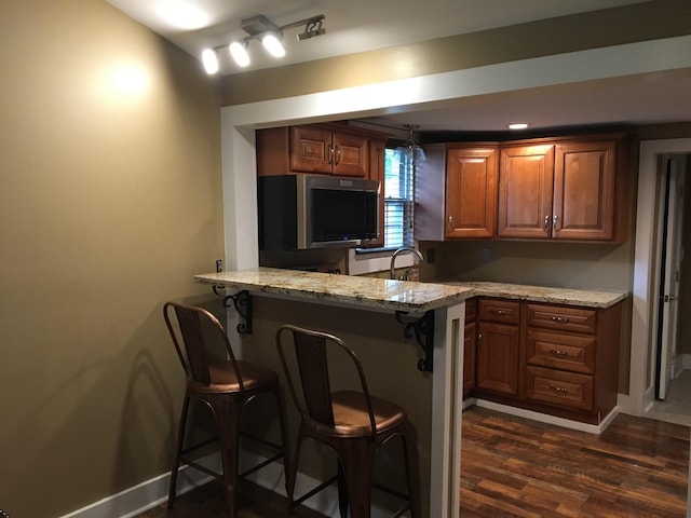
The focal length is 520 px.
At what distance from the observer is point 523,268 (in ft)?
14.4

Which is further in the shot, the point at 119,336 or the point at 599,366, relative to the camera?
the point at 599,366

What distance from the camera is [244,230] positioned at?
2973mm

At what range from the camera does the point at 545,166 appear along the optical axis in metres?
3.94

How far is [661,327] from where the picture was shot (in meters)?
4.18

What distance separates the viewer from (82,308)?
7.80ft

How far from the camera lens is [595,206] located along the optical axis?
3.74 m

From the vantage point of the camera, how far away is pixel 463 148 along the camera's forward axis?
416cm

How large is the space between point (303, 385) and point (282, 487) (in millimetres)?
1115

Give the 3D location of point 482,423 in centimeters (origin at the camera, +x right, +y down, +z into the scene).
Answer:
(100, 120, 378)

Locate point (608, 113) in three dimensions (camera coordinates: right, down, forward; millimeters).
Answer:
(1710, -945, 3373)

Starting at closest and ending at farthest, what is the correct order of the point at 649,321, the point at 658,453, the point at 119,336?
the point at 119,336 → the point at 658,453 → the point at 649,321

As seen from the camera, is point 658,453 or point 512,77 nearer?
point 512,77

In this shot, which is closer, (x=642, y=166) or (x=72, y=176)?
(x=72, y=176)

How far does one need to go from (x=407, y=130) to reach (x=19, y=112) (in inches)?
108

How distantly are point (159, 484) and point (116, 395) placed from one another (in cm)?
57

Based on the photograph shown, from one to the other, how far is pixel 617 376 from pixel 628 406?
0.25 metres

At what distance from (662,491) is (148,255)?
3027 mm

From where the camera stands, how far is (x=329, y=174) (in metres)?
3.16

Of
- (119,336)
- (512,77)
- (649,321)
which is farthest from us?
(649,321)

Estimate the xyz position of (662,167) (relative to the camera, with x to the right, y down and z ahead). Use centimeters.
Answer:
(238, -69, 390)

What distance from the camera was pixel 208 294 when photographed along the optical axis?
2.93 meters

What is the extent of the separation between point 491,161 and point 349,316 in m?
2.32
